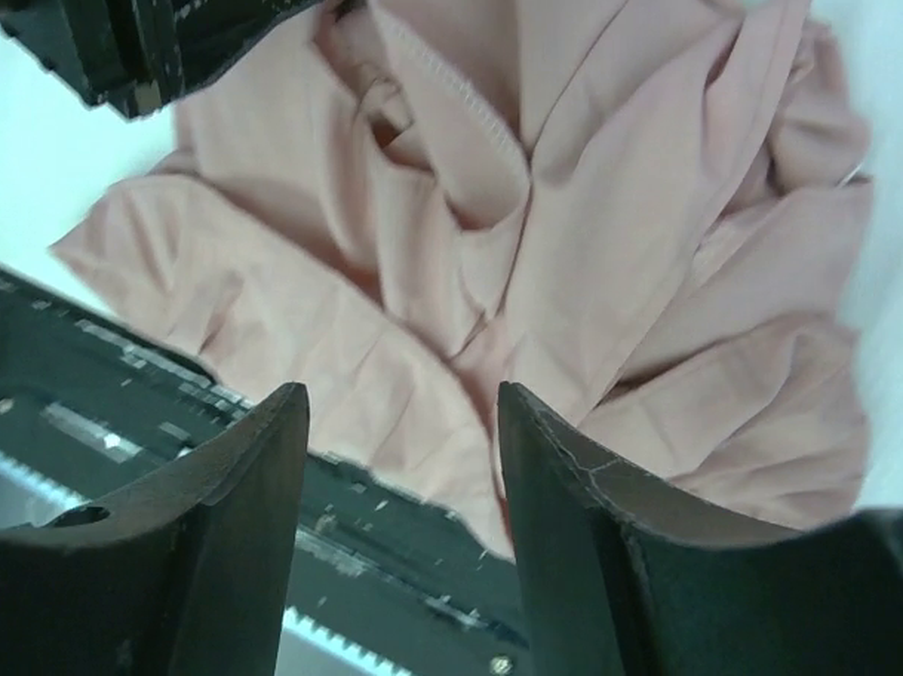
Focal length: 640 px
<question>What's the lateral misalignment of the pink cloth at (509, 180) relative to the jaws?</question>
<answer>Right 3.8 cm.</answer>
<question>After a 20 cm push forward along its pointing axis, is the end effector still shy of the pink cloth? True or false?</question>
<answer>False.</answer>
